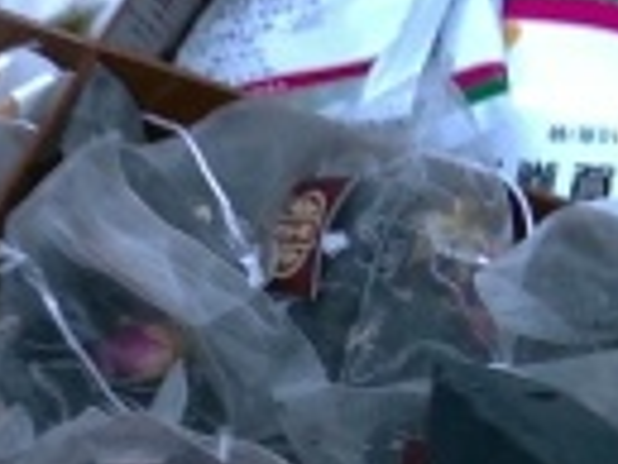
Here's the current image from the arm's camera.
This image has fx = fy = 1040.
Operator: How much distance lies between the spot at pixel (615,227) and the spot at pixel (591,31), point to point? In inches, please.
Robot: Approximately 2.4 inches
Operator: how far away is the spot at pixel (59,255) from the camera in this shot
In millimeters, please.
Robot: Approximately 145 millimeters
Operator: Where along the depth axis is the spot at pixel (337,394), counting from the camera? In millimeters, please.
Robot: Approximately 155 millimeters
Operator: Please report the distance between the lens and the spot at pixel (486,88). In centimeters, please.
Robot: Approximately 19.5 centimeters
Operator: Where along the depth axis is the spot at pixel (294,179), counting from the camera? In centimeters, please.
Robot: Approximately 16.7 centimeters
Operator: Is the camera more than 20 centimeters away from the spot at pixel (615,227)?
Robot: Nope
